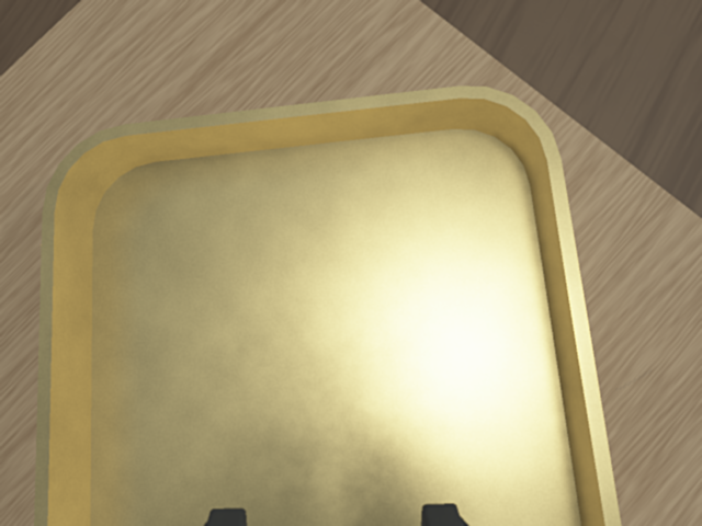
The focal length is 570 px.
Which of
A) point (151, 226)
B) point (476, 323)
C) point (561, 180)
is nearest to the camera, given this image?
point (561, 180)

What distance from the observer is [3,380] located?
0.843 feet

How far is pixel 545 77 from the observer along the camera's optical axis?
0.868ft

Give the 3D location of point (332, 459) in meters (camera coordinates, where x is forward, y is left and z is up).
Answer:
(0.236, 0.008, -0.082)

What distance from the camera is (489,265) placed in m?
0.246

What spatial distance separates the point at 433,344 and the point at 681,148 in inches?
5.59

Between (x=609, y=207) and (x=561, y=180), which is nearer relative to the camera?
(x=561, y=180)

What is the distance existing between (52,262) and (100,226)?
0.124 feet

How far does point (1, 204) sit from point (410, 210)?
0.196 metres

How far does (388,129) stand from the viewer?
0.835ft

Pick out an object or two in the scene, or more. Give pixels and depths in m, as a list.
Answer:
- tray [318,321]: 0.248 m

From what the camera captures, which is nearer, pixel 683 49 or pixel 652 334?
pixel 652 334

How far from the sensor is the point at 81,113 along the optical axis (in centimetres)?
28.0

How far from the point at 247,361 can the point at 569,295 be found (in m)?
0.135

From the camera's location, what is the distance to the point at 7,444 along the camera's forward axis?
251mm

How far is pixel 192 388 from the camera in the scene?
0.809 ft

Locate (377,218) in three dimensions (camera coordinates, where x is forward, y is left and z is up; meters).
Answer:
(0.254, -0.012, 0.020)

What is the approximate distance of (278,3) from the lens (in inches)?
11.12
